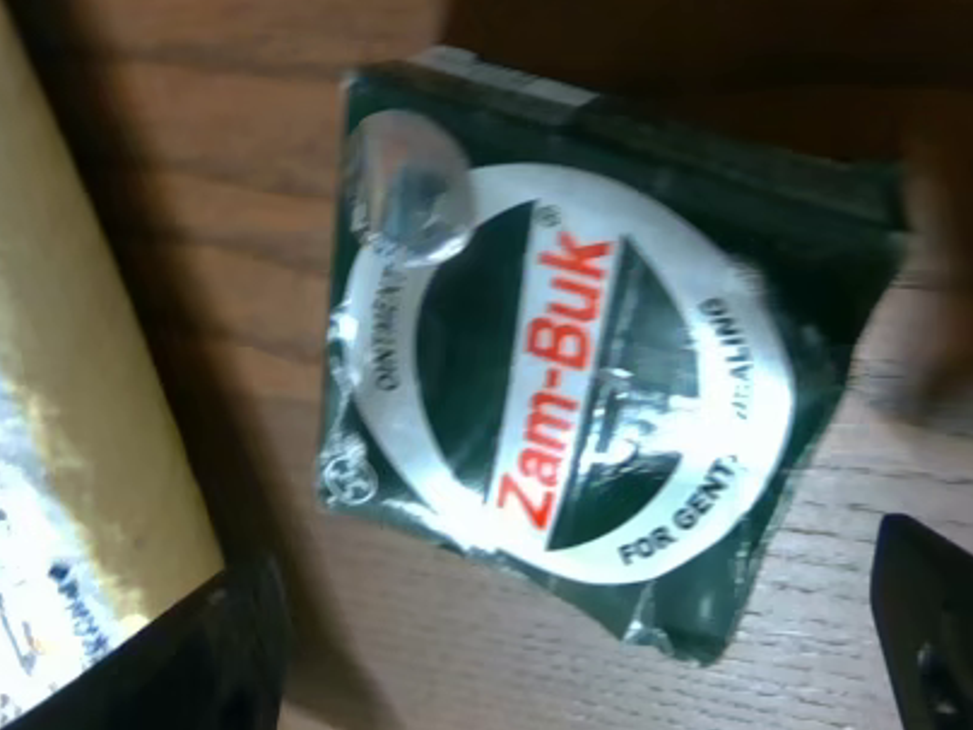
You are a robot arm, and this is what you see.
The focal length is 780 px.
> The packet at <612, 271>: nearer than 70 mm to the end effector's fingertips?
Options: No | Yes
Yes
